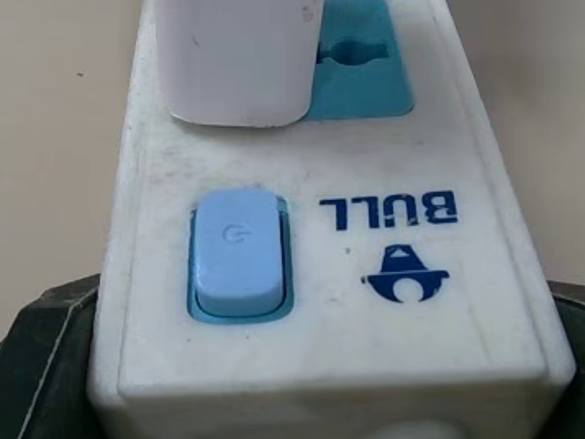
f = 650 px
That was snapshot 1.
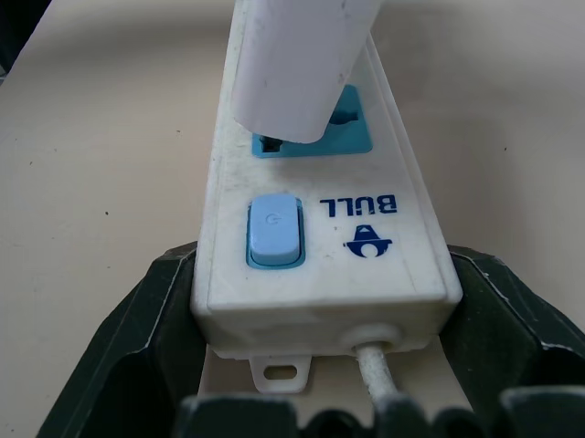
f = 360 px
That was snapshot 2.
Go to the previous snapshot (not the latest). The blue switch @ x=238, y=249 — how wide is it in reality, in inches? Best guess: 0.4 inches.
